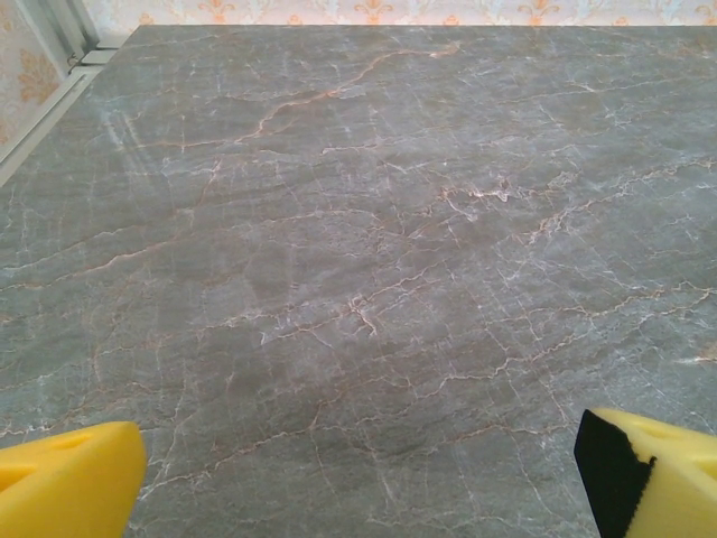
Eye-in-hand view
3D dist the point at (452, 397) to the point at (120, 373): 5.5 in
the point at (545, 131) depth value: 11.1 in
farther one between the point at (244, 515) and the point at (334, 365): The point at (334, 365)
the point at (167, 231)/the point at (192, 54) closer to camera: The point at (167, 231)
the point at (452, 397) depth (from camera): 6.9 in
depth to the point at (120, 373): 7.3 in
